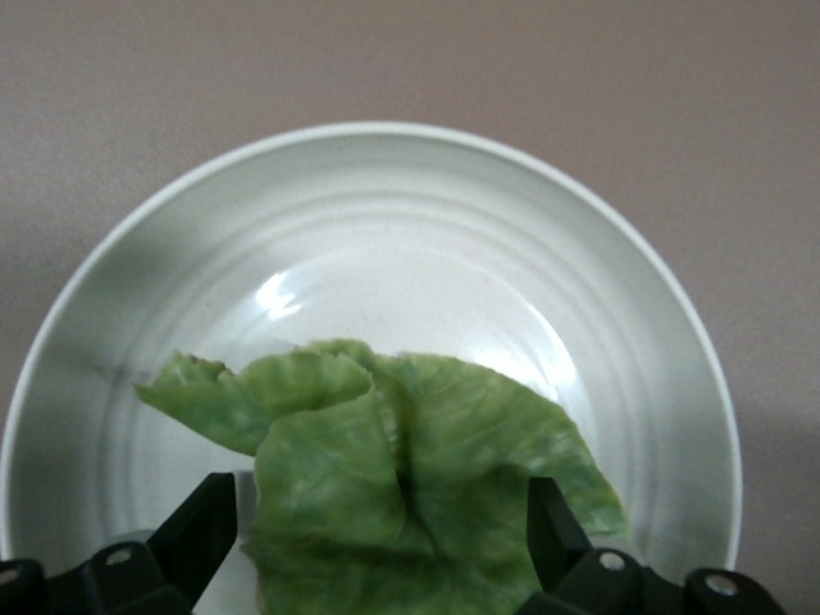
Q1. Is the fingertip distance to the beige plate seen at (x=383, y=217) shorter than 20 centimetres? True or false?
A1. true

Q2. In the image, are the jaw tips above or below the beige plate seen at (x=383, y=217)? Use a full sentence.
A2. The jaw tips appear below the beige plate seen at (x=383, y=217) in the image.

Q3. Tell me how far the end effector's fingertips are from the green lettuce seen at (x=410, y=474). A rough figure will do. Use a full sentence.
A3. Measured at the fingertips, my distance to the green lettuce seen at (x=410, y=474) is 3 centimetres.

